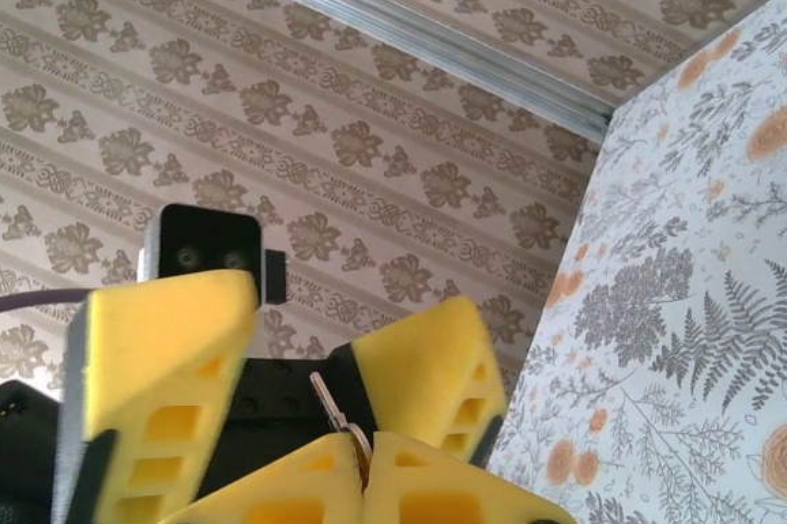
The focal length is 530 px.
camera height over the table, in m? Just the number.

0.252

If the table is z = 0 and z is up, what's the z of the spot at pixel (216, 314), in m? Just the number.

0.268

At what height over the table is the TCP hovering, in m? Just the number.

0.233

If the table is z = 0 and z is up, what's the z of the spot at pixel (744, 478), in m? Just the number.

0.000

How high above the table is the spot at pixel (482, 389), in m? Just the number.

0.201

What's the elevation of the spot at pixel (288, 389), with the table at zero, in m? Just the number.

0.248

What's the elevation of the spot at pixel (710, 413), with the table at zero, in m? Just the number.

0.000

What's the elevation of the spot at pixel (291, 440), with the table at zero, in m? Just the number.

0.240

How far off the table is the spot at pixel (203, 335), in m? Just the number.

0.269

